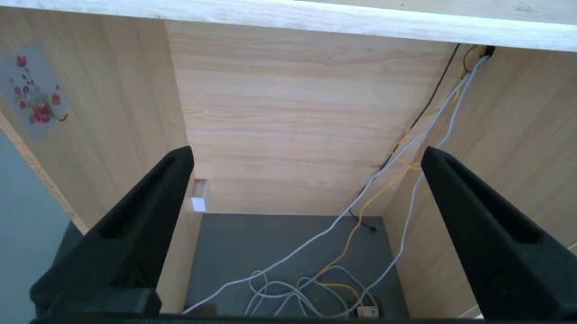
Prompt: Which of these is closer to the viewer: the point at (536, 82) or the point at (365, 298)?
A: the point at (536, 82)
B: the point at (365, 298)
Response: A

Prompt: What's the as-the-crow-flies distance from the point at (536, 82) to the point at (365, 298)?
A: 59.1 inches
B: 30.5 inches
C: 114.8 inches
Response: B

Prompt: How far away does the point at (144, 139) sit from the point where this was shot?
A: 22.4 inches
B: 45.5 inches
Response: A

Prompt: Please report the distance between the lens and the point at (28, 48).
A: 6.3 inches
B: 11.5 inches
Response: B

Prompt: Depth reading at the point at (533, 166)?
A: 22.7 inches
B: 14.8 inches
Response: A

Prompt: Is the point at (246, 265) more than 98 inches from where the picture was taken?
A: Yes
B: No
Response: B

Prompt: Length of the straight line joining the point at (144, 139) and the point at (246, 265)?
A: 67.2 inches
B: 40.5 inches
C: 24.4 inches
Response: C

